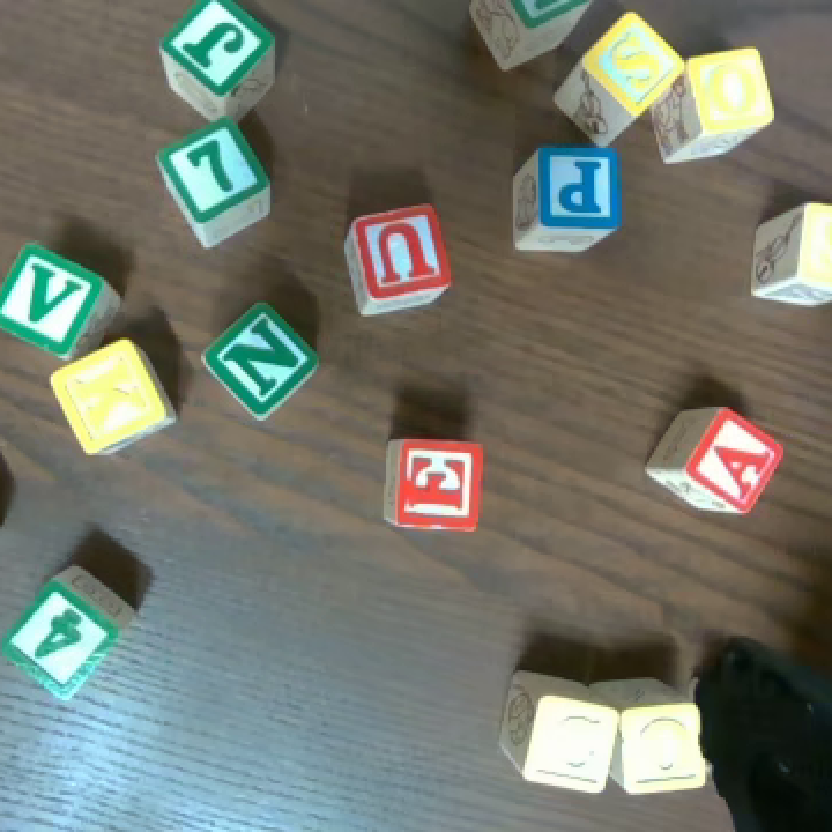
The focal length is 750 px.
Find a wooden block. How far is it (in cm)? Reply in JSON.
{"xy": [216, 174], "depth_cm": 25.8}
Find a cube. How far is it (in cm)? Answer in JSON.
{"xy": [65, 632], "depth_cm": 24.6}
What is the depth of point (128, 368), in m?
0.252
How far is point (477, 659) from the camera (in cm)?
28.8
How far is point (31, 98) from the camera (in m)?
0.284
